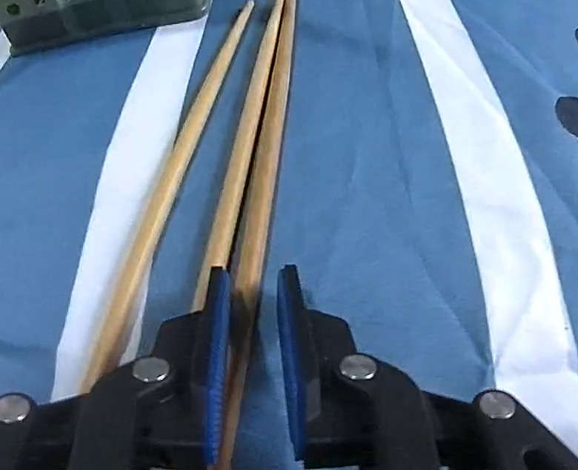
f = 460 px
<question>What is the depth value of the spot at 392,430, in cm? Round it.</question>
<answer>From the lens, the spot at 392,430 is about 7 cm away.</answer>
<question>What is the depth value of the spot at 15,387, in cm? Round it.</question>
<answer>From the lens, the spot at 15,387 is about 12 cm away.</answer>
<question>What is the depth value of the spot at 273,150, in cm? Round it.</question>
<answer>From the lens, the spot at 273,150 is about 16 cm away.</answer>
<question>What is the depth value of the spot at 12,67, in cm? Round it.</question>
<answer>From the lens, the spot at 12,67 is about 22 cm away.</answer>
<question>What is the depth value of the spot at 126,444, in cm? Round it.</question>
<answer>From the lens, the spot at 126,444 is about 6 cm away.</answer>
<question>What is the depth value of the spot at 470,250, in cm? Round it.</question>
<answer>From the lens, the spot at 470,250 is about 14 cm away.</answer>
